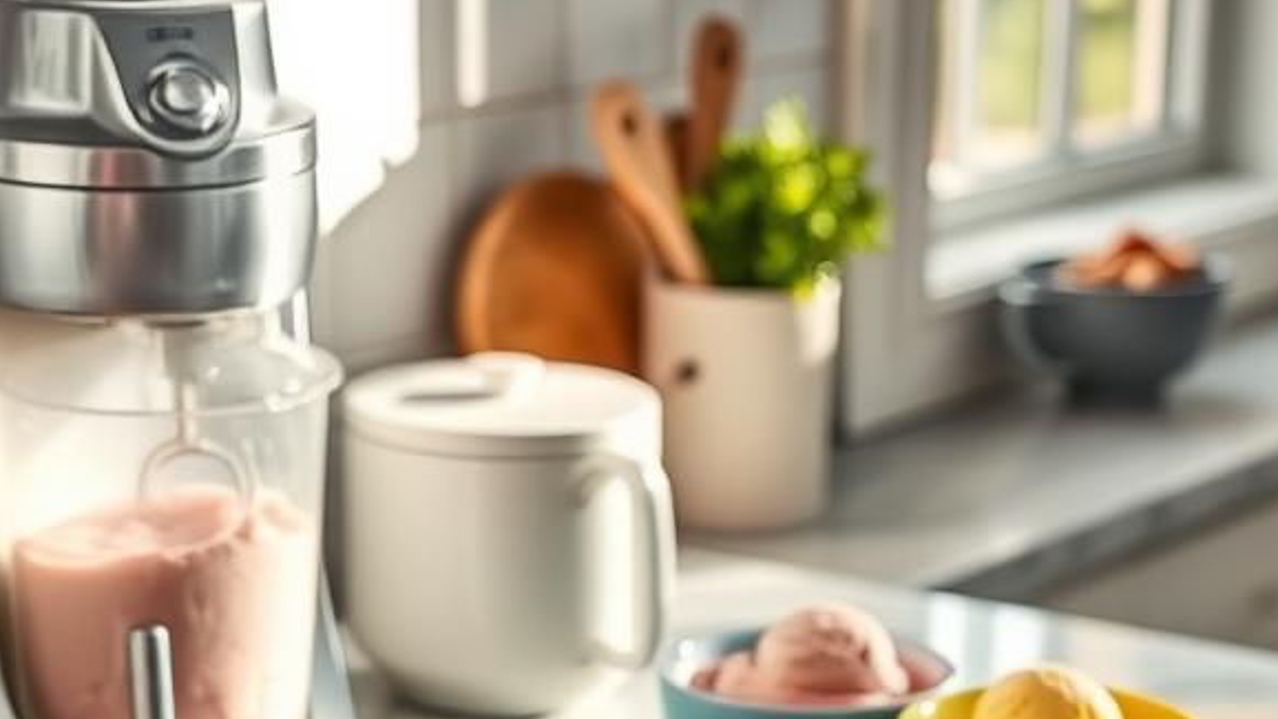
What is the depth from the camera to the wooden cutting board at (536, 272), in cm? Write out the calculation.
Edges: (552, 169), (552, 361)
True size across the line of sight ≈ 13.2 cm
Apparent size = 361 − 169 = 192 px
Focal length ≈ 2720 px
Depth = focal length × true size ÷ apparent size = 2720 × 13.2 ÷ 192 = 187.0 cm
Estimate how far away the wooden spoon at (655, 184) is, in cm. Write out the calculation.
Edges: (614, 82), (672, 281)
True size across the line of sight ≈ 14.3 cm
Apparent size = √((672 − 614)² + (281 − 82)²) = 207 px
Depth = focal length × true size ÷ apparent size = 2720 × 14.3 ÷ 207 = 187.9 cm
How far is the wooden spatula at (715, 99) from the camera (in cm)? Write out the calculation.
Edges: (721, 14), (696, 184)
True size across the line of sight ≈ 12.5 cm
Apparent size = √((721 − 696)² + (184 − 14)²) = 172 px
Depth = focal length × true size ÷ apparent size = 2720 × 12.5 ÷ 172 = 197.7 cm
